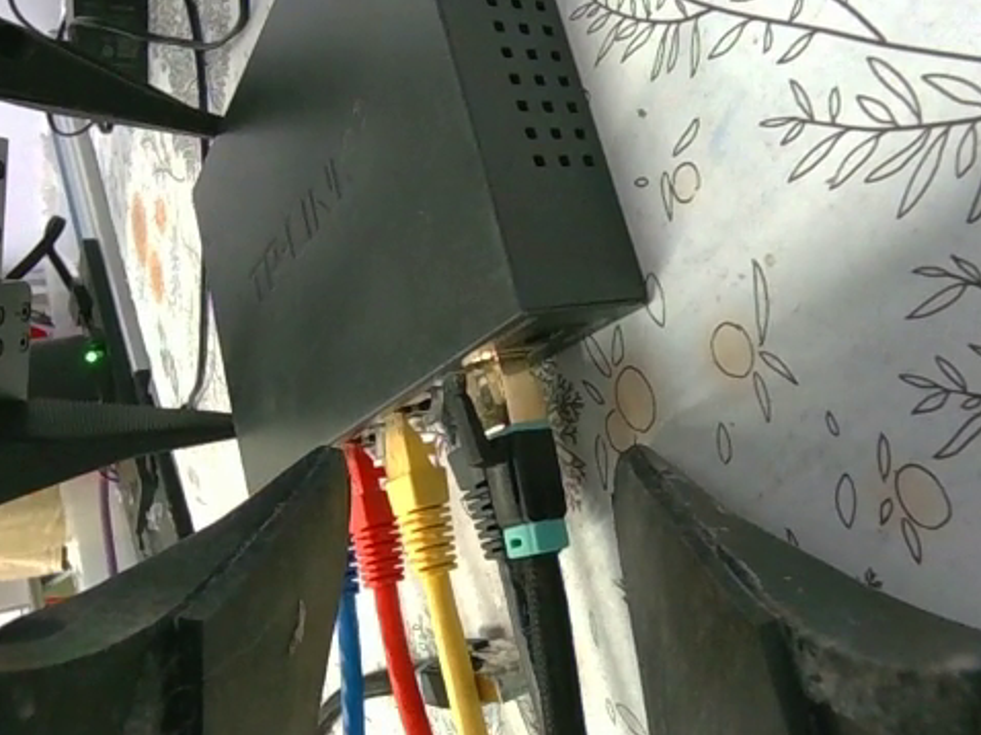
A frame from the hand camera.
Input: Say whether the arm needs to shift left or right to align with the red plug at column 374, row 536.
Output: Left
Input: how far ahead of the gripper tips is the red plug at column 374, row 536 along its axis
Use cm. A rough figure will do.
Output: Approx. 2 cm
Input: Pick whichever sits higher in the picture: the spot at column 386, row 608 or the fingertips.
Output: The fingertips
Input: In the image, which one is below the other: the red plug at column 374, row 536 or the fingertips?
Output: The red plug at column 374, row 536
